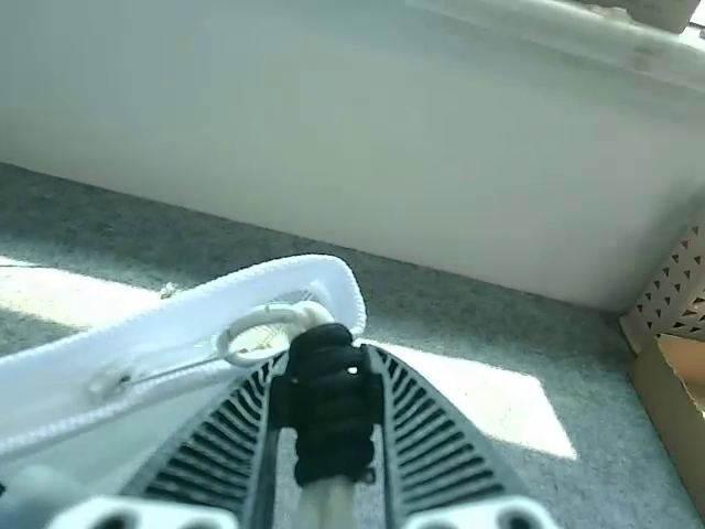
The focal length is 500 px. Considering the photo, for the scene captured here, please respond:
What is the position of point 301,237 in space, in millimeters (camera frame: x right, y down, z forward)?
(-68, -29, 524)

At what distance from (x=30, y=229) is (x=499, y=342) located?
436 mm

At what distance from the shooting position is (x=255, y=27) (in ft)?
1.322

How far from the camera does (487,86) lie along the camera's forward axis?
42.1 cm

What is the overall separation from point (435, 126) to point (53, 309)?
344 millimetres

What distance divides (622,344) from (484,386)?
7.75 inches

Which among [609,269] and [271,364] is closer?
[271,364]

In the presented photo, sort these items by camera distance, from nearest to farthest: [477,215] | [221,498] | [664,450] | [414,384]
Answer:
[221,498] < [414,384] < [664,450] < [477,215]

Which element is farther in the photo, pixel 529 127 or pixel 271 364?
pixel 529 127

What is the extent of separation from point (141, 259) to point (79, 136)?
13.8cm

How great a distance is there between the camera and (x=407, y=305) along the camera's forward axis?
477 millimetres

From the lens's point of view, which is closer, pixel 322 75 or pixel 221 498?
pixel 221 498

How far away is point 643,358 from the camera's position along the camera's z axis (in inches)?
18.23

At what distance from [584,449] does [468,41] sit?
0.334 m

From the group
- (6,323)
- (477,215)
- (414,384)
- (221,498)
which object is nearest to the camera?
(221,498)

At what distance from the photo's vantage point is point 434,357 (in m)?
0.429

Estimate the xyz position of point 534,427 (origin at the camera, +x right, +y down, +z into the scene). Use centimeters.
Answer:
(13.4, 12.8, 39.4)

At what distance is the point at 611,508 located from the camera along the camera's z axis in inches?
13.80

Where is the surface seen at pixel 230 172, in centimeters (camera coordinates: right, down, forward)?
(-13.0, -9.0, 48.2)

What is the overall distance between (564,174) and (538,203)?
36 millimetres

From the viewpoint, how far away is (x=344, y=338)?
125 millimetres

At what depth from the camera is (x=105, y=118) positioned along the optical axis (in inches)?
17.99

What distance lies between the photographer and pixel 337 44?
407 mm
